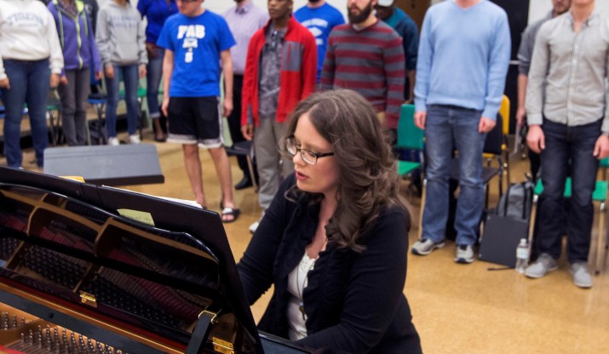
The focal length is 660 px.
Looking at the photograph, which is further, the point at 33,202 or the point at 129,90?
the point at 129,90

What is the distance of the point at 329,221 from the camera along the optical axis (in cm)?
179

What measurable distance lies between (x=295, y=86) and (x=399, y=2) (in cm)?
283

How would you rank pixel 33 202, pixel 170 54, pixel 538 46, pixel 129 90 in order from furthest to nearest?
pixel 129 90 > pixel 170 54 > pixel 538 46 > pixel 33 202

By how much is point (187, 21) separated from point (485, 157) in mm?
2281

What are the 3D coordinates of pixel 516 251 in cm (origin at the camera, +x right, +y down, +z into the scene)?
(123, 43, 384)

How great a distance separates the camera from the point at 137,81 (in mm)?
6898

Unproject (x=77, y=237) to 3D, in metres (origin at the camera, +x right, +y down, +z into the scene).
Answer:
(-0.51, 0.14, 1.48)

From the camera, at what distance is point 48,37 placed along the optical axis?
5418 mm

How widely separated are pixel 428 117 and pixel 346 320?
2498 millimetres

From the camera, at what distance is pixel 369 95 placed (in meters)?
4.24

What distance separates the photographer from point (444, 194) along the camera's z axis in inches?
160

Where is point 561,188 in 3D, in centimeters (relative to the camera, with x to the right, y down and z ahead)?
(143, 6, 368)

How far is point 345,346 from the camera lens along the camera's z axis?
5.33 feet

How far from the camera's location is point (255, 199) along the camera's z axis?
5.24 m

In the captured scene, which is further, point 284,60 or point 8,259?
point 284,60

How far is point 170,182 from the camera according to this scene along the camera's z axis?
18.5 feet

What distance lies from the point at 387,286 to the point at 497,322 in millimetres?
1774

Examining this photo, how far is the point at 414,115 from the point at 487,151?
0.56m

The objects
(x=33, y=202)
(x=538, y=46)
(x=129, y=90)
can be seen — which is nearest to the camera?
(x=33, y=202)

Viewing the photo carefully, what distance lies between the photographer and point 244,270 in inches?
74.7

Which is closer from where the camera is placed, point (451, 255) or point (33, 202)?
point (33, 202)

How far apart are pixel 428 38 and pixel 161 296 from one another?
9.54ft
